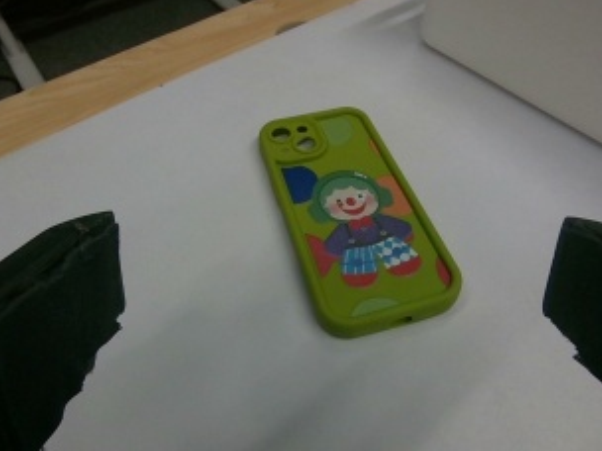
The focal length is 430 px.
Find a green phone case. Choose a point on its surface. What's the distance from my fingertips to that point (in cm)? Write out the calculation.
Where the fingertips would meet: at (329, 242), depth ≈ 11.4 cm
Green phone case: at (379, 268), depth ≈ 21.9 cm
Forward = object depth - fingertip depth = 21.9 - 11.4 = 10.5 cm
Right of the fingertips ≈ 3.4 cm
Down from the fingertips ≈ 2.0 cm
Distance = √(forward² + right² + down²) = √(10.5² + 3.4² + 2.0²) = 11.2 cm
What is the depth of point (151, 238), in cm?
24.5
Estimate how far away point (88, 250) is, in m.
0.073
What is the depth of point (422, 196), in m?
0.261
